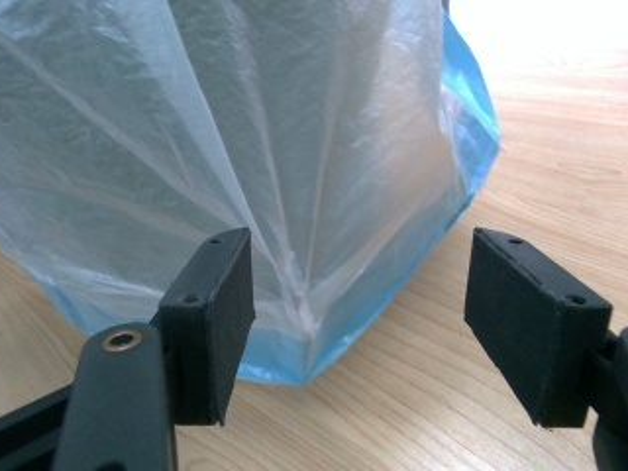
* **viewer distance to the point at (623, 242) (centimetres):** 22
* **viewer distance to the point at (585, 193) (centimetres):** 26
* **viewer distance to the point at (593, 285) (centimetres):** 21
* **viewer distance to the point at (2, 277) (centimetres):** 34
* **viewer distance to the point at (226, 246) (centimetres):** 9
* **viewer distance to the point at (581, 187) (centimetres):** 26
